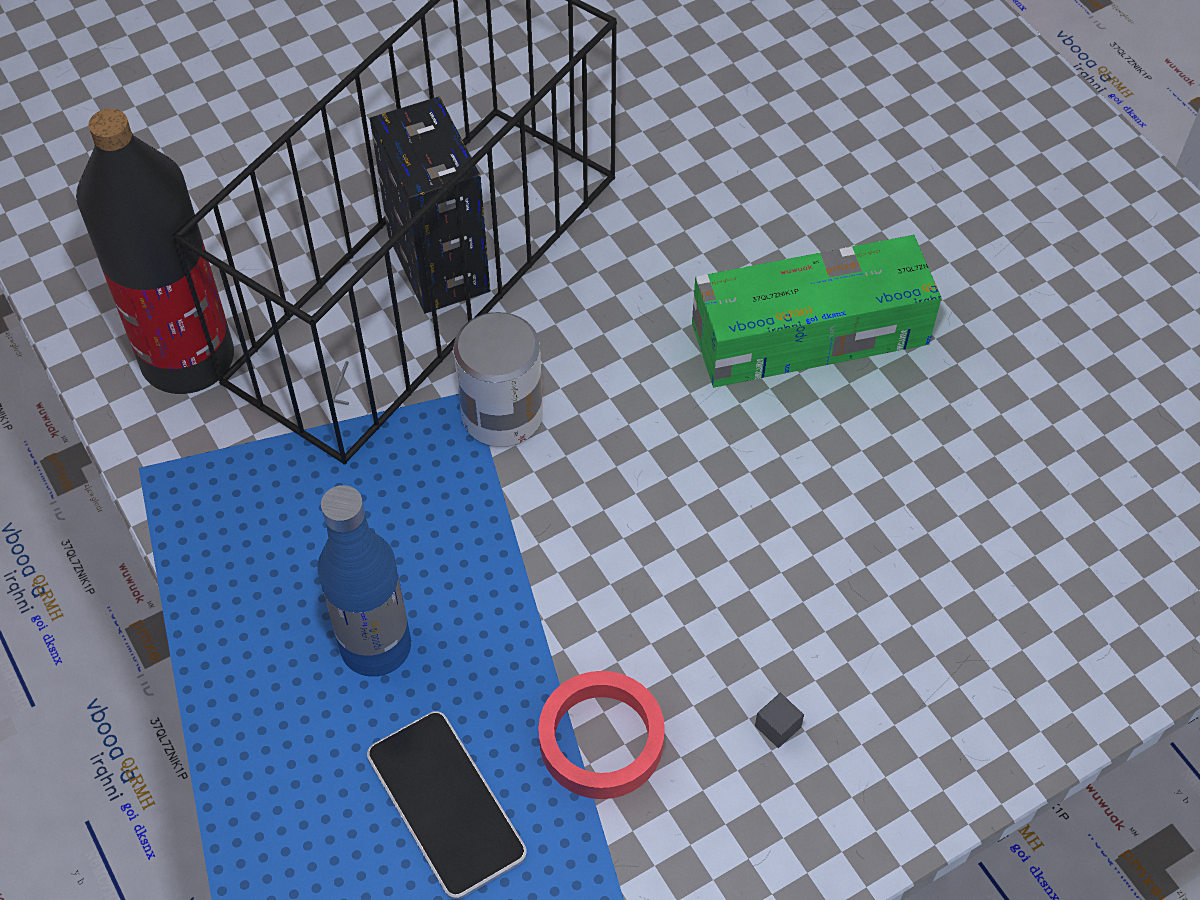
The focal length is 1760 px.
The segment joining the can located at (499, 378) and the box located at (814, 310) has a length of 30 centimetres.
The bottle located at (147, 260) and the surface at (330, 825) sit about 48 centimetres from each other.
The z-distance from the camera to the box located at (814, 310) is 157 centimetres.
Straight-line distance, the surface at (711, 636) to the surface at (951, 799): 24 centimetres.
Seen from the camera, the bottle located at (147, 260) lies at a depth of 145 centimetres.
